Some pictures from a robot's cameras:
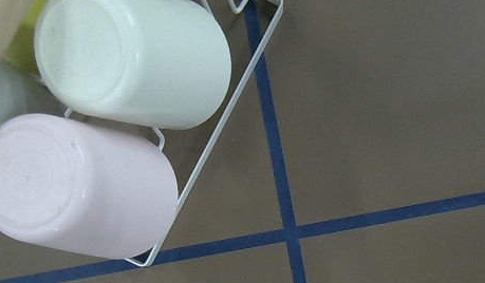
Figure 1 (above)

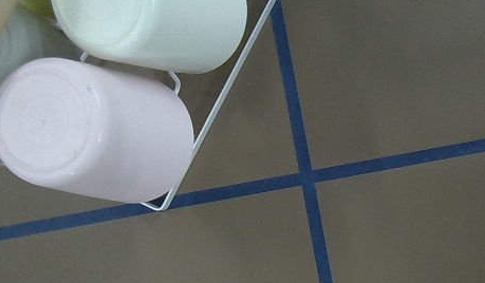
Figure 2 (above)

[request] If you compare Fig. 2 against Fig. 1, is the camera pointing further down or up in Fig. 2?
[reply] down
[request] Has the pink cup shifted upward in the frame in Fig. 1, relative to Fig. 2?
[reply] no
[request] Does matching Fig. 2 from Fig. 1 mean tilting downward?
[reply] yes
